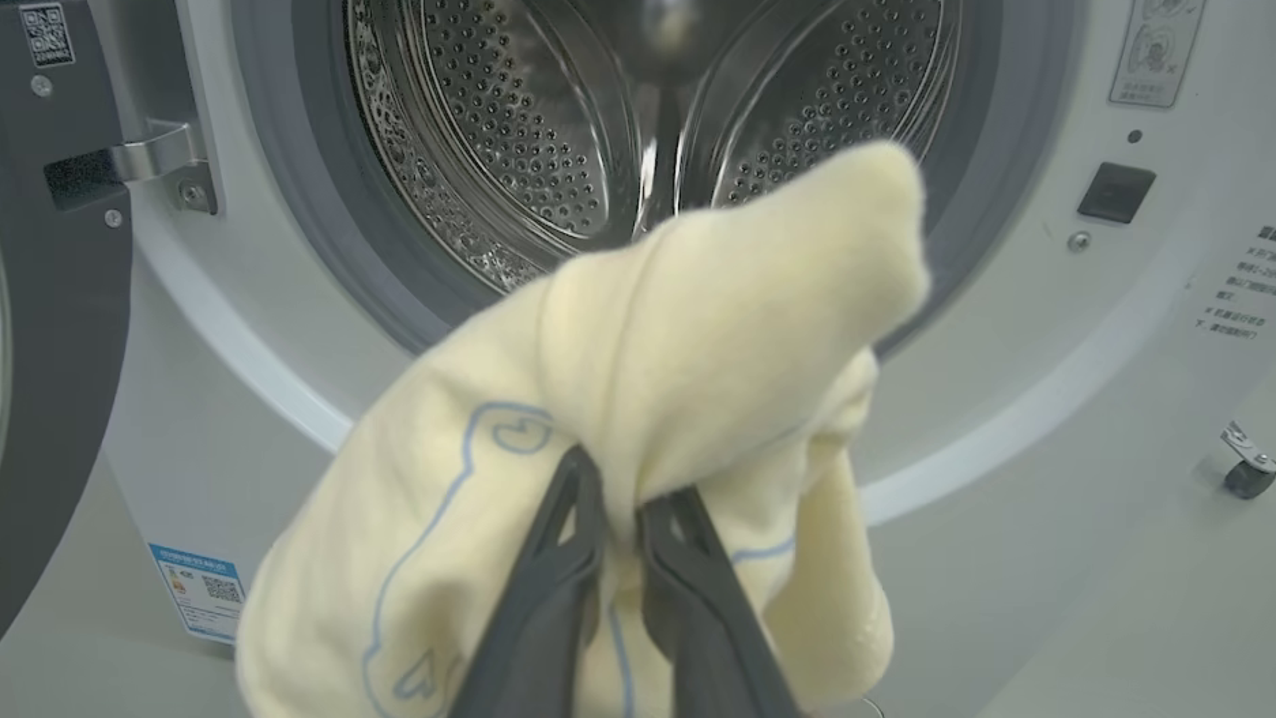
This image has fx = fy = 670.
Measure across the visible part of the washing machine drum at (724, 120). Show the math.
Real size: about 32.8 cm
Edges: (256, 120), (1049, 120)
Size in the image = 1049 - 256 = 793 px
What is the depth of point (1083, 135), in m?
0.257
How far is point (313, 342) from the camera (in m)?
0.352
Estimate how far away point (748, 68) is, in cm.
60.2
